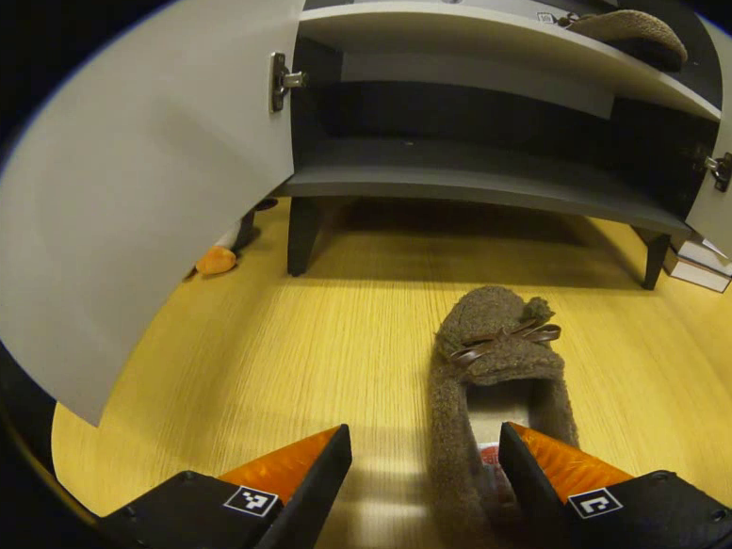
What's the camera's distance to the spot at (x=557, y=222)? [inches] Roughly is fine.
18
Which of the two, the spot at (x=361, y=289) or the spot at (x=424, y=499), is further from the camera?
spot at (x=361, y=289)
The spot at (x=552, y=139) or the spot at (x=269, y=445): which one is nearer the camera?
spot at (x=269, y=445)
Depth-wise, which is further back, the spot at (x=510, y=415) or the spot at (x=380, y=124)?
spot at (x=380, y=124)
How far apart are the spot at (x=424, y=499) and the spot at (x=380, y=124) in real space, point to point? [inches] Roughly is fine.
24
